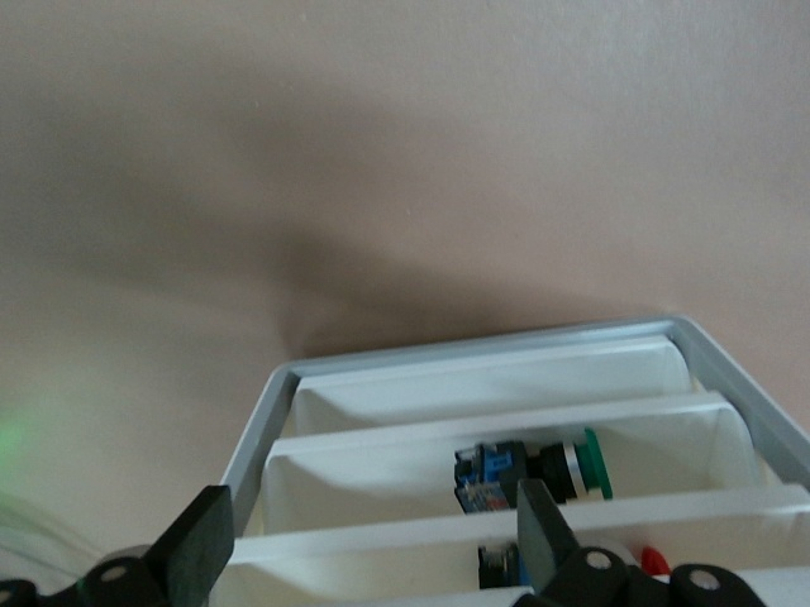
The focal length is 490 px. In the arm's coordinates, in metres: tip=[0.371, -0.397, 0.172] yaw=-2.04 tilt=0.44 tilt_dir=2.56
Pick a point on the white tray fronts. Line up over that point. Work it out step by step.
White tray fronts: pixel (508, 424)
Where the gripper would land: (406, 266)
Error right in the picture ≈ 0.059 m
Error up in the picture ≈ -0.053 m
Picture right, in the arm's axes = (cos(yaw), sin(yaw)) = (cos(-2.04), sin(-2.04)) = (-0.452, -0.892)
Picture up, in the arm's axes = (-sin(yaw), cos(yaw)) = (0.892, -0.452)
Move = error right * picture right + error up * picture up = 0.059 * (-0.452, -0.892) + (-0.053) * (0.892, -0.452) = (-0.074, -0.029) m
Goal = tip + move = (0.371, -0.397) + (-0.074, -0.029) = (0.297, -0.426) m
Length of the move = sqrt((-0.074)^2 + (-0.029)^2) = 0.079 m
Lined up already (within 0.02 m)? 0.079 >= 0.02, so no
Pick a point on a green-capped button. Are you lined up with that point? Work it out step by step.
Green-capped button: pixel (575, 464)
Where the gripper would land: (406, 266)
Error right in the picture ≈ 0.091 m
Error up in the picture ≈ -0.057 m
Picture right, in the arm's axes = (cos(yaw), sin(yaw)) = (cos(-2.04), sin(-2.04)) = (-0.452, -0.892)
Picture up, in the arm's axes = (-sin(yaw), cos(yaw)) = (0.892, -0.452)
Move = error right * picture right + error up * picture up = 0.091 * (-0.452, -0.892) + (-0.057) * (0.892, -0.452) = (-0.092, -0.055) m
Goal = tip + move = (0.371, -0.397) + (-0.092, -0.055) = (0.279, -0.452) m
Length of the move = sqrt((-0.092)^2 + (-0.055)^2) = 0.107 m
Lined up (within 0.02 m)? 0.107 >= 0.02, so no
